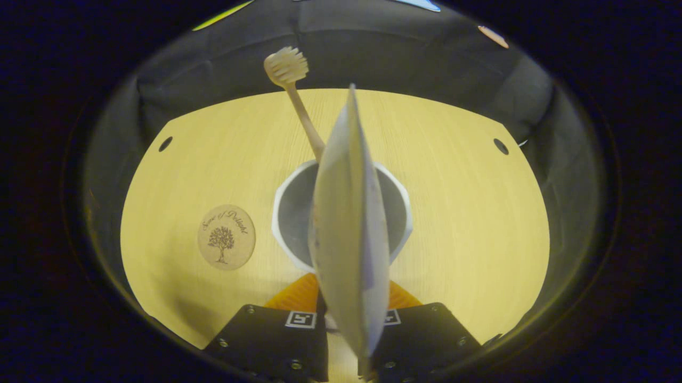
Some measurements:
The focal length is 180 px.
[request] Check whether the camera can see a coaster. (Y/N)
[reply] Y
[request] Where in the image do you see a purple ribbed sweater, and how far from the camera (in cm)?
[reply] I can't find the purple ribbed sweater in this picture.
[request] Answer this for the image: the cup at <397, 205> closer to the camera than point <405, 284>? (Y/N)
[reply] Y
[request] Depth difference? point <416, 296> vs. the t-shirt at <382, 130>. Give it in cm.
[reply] I'd need a view that shows the t-shirt, and this one doesn't.
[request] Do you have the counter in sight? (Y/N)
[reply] Y
